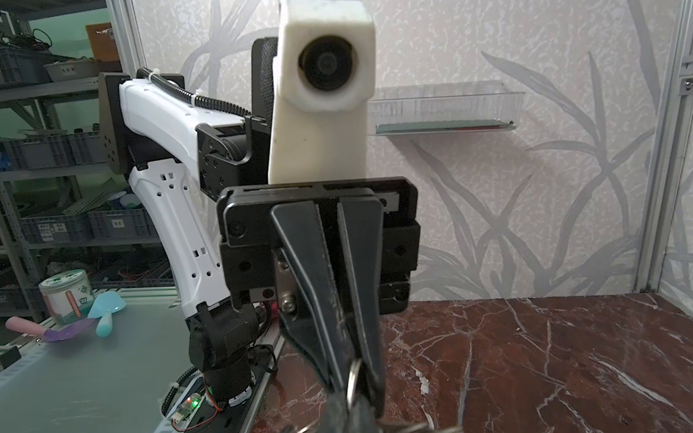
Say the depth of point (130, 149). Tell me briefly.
From the viewpoint of this photo, point (130, 149) is 406 millimeters away.
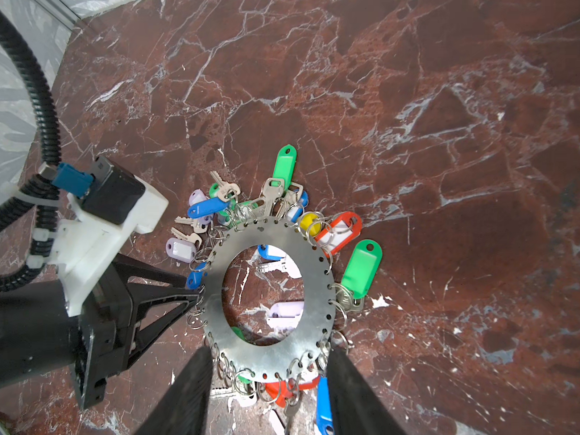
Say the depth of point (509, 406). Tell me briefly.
From the viewpoint of this photo, point (509, 406) is 172 millimeters away.
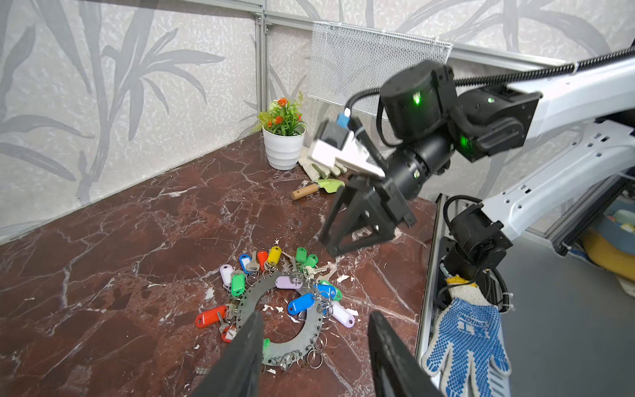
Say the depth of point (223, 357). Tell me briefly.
From the viewpoint of this photo, point (223, 357) is 69 millimeters away.
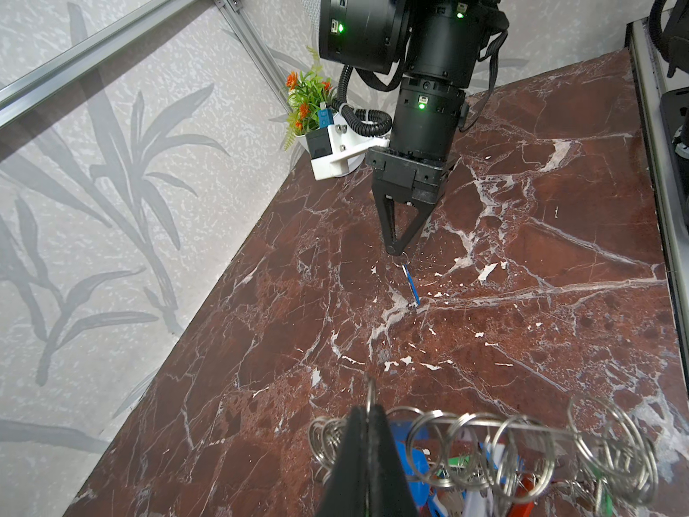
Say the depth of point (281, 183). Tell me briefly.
From the viewpoint of this photo, point (281, 183) is 840 millimeters away.
